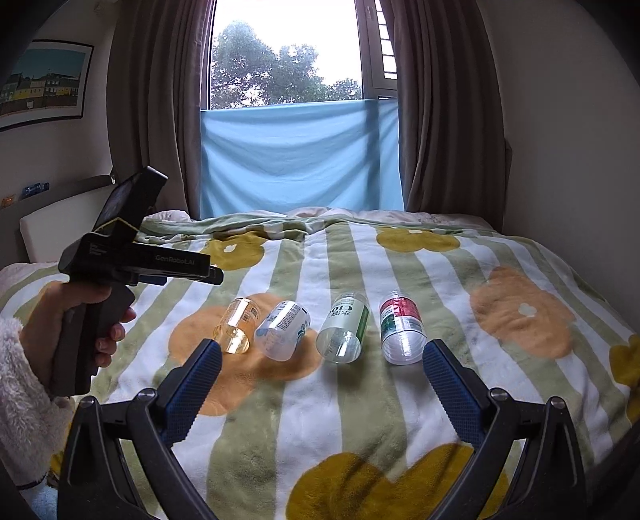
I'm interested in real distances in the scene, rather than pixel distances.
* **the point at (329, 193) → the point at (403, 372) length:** 103 centimeters.
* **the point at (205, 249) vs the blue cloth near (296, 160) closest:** The point at (205, 249).
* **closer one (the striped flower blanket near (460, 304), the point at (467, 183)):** The striped flower blanket near (460, 304).
